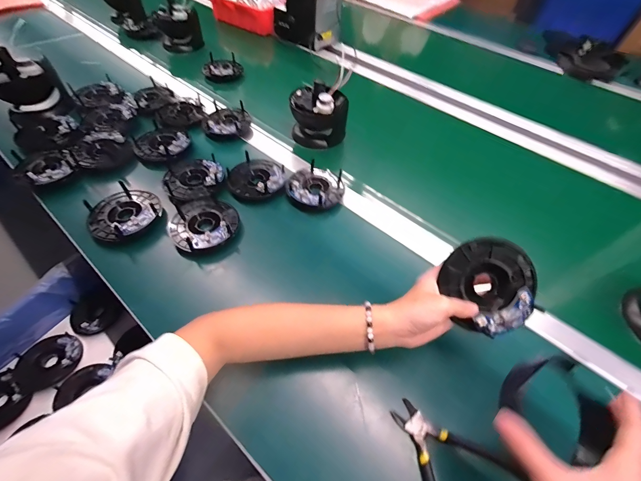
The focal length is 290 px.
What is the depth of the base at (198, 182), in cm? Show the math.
Opposite edges: (163, 186), (226, 171)
Real span ≈ 11.2 cm
Span in pixels = √((226 − 163)² + (186 − 171)²) = 65 px
Depth = focal length × real span / span in pixels = 290 × 11.2 / 65 = 50.0 cm
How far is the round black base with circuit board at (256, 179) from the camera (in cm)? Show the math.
Opposite edges: (230, 169), (281, 190)
Real span ≈ 9.8 cm
Span in pixels = √((281 − 230)² + (190 − 169)²) = 55 px
Depth = focal length × real span / span in pixels = 290 × 9.8 / 55 = 51.7 cm
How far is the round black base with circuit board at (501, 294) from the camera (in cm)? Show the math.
Opposite edges: (489, 236), (489, 337)
Real span ≈ 10.8 cm
Span in pixels = 337 − 236 = 101 px
Depth = focal length × real span / span in pixels = 290 × 10.8 / 101 = 31.0 cm
